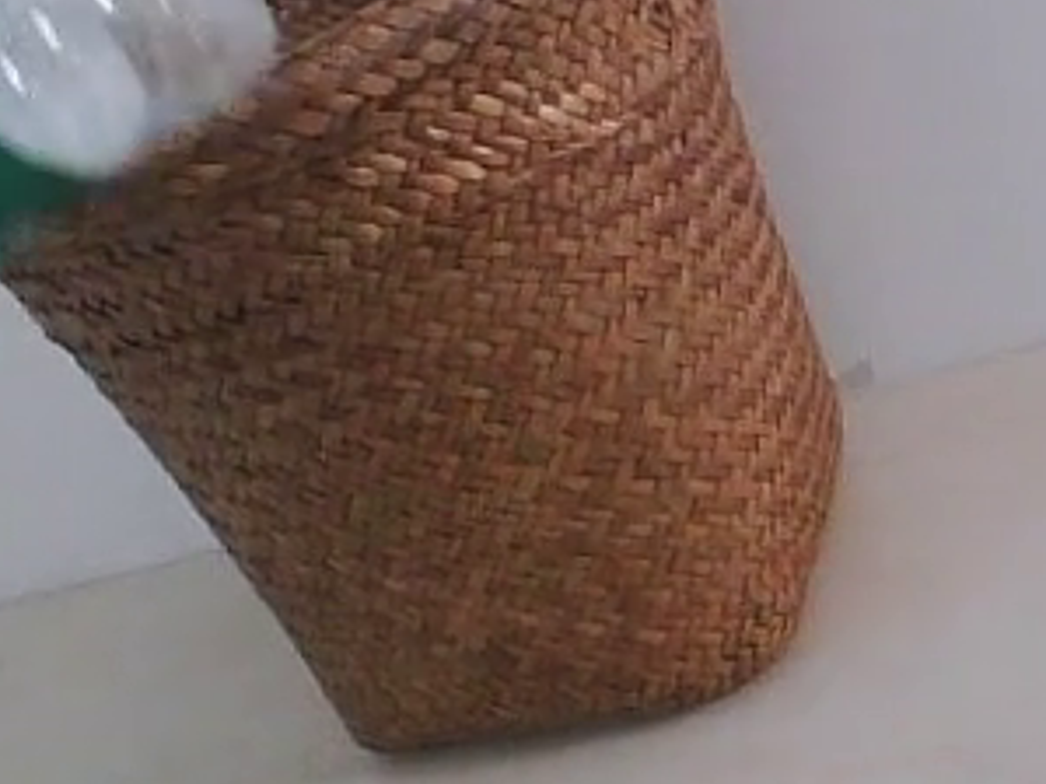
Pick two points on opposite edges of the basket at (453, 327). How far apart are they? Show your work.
Physical size ≈ 20.8 cm
Edge pixels: (95, 376), (770, 222)
Size in the image = √((770 - 95)² + (376 - 222)²) = 692 px
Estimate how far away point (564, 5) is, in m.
0.429
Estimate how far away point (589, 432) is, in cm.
48.4
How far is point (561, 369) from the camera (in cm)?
47.1
